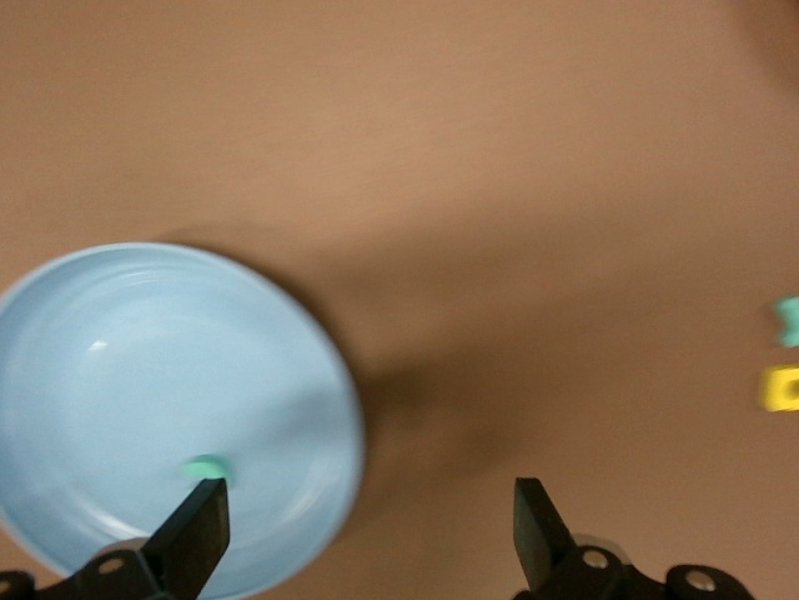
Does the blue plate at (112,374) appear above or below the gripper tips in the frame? In the frame, the blue plate at (112,374) is above the gripper tips.
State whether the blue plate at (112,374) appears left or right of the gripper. Left!
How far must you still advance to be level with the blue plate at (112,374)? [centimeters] Around 9.0 cm forward.
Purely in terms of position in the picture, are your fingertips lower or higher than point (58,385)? In the picture, the fingertips appear lower than point (58,385).
